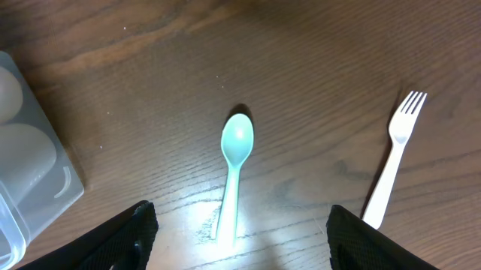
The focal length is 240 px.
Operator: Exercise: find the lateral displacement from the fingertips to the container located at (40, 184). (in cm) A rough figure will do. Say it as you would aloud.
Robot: left: eighteen centimetres
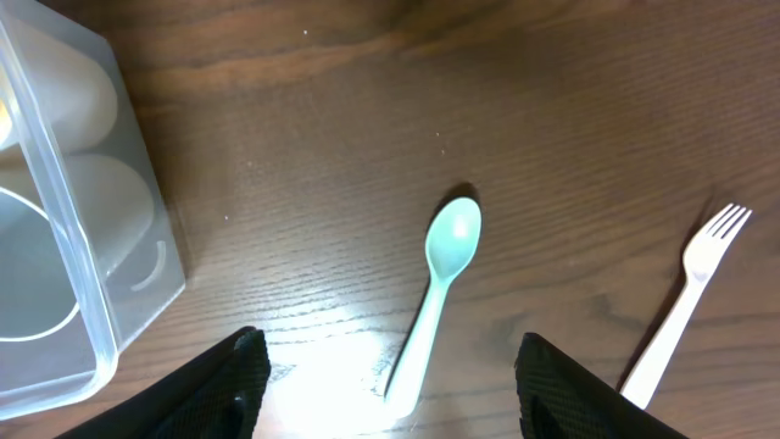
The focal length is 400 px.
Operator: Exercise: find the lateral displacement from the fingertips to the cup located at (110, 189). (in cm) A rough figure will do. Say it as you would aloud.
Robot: left: fourteen centimetres
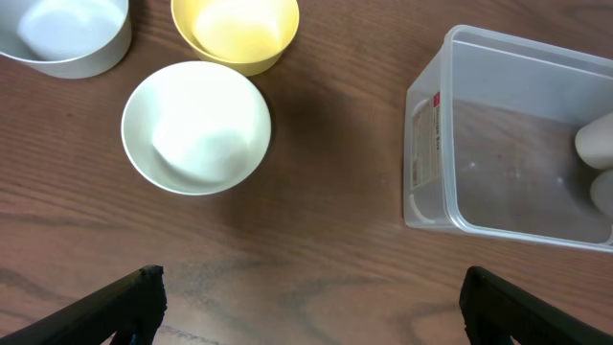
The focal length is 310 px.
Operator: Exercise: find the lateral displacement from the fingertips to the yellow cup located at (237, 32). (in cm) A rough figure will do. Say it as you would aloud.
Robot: left: eight centimetres
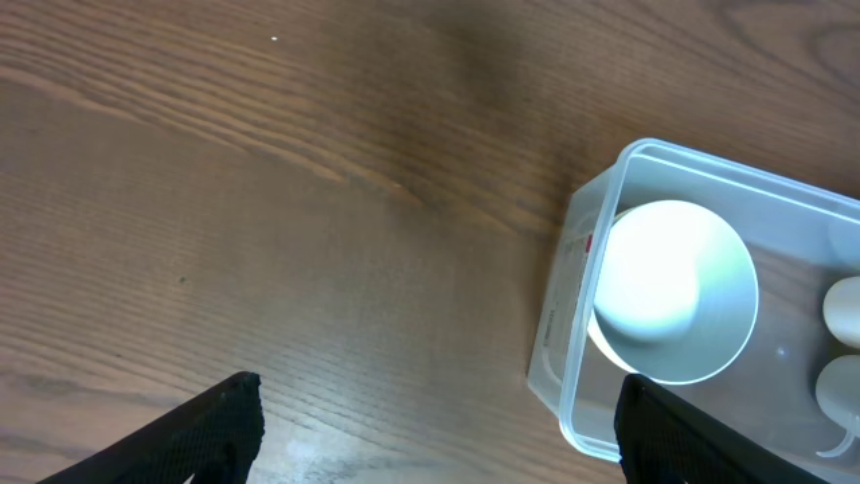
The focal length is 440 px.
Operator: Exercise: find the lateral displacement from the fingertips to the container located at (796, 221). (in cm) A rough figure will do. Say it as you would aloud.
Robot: right: twenty-five centimetres
